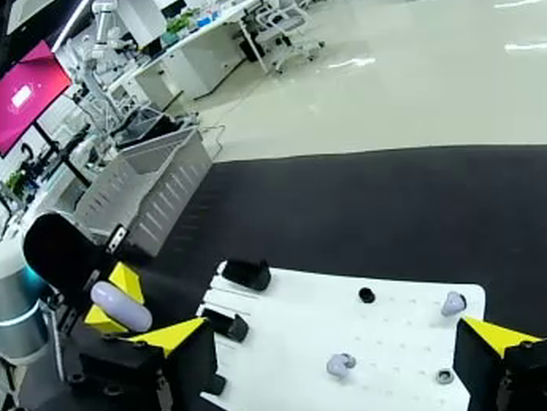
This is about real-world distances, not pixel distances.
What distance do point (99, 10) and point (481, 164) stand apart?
290.0cm

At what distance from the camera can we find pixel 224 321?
31.7 centimetres

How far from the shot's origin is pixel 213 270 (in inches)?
16.51

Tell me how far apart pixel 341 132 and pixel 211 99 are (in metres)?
2.22

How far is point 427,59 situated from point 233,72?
2.63m

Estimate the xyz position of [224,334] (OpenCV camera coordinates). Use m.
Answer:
(-0.053, 0.126, 0.316)

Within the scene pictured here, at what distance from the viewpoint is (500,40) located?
172.8 cm

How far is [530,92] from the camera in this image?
1.29 m

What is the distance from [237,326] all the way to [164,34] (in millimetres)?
4353

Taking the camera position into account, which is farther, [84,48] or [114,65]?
[114,65]

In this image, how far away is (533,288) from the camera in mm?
199

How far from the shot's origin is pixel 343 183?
0.40 m

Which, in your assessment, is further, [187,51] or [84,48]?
[187,51]

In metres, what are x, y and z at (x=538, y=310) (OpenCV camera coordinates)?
(0.196, 0.082, 0.187)

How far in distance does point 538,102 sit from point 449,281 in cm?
160.7

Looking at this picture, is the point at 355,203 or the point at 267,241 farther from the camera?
the point at 267,241

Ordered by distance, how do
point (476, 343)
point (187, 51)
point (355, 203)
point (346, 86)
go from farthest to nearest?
point (187, 51) → point (346, 86) → point (355, 203) → point (476, 343)

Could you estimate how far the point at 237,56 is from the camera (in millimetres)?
4001

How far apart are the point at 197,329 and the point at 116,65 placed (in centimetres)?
331.7

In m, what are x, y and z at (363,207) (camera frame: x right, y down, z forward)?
(0.098, 0.002, 0.358)

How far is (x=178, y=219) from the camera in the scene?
55.5cm

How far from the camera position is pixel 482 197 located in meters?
0.28

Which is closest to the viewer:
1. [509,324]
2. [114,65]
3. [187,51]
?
[509,324]
